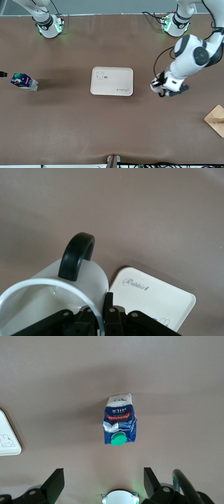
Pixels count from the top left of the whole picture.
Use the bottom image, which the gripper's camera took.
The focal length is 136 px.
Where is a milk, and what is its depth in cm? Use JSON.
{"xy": [119, 423], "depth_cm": 27.8}
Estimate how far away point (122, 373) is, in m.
0.42
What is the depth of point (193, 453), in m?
0.54
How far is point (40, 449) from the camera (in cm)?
58.1
